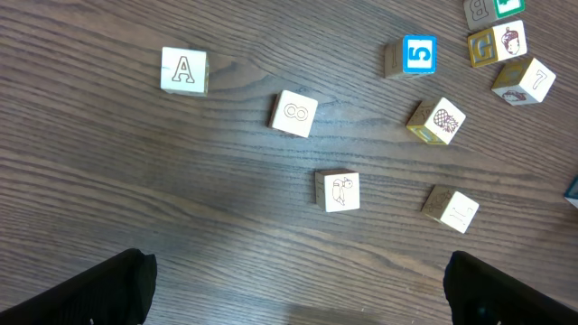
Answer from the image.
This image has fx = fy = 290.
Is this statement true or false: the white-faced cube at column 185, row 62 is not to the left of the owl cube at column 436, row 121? false
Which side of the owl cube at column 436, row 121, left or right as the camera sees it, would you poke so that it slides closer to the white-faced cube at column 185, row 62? right
